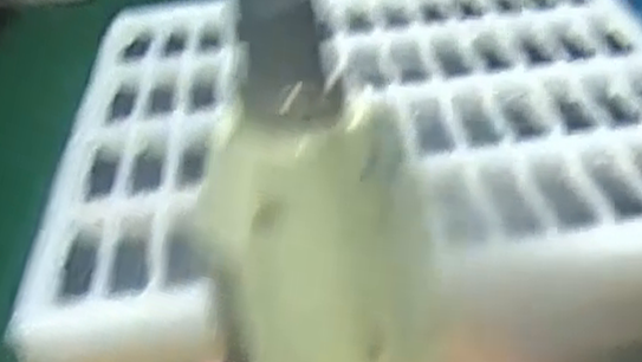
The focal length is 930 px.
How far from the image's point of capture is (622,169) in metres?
0.424

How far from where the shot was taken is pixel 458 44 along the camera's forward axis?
56.1cm

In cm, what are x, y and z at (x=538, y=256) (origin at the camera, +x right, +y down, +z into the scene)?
(9.4, 3.3, 39.5)

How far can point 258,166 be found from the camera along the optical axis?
0.523 feet

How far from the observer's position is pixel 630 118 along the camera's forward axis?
0.462 m

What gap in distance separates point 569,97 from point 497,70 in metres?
0.047

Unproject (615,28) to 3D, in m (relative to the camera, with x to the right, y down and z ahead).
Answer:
(0.178, -0.092, 0.542)

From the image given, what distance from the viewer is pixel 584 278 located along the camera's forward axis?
0.394 meters

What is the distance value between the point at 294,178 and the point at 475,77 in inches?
14.65

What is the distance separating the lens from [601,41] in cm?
53.4

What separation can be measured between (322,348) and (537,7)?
45.7 centimetres

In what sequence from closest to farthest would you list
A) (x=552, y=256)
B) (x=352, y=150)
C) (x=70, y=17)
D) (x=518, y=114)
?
1. (x=352, y=150)
2. (x=552, y=256)
3. (x=518, y=114)
4. (x=70, y=17)

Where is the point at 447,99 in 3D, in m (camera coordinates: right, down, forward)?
(0.070, -0.045, 0.508)

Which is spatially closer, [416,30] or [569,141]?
[569,141]

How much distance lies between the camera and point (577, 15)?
567 mm

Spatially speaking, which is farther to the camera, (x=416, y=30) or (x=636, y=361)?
(x=416, y=30)

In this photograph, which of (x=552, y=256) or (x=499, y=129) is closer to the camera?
(x=552, y=256)

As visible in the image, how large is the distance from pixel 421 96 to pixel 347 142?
0.357 meters

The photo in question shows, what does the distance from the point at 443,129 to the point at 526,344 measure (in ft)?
0.421

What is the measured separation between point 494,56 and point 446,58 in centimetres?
2.9

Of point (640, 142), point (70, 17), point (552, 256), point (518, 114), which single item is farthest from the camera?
point (70, 17)

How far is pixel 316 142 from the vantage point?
157 mm

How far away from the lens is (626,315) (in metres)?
0.405
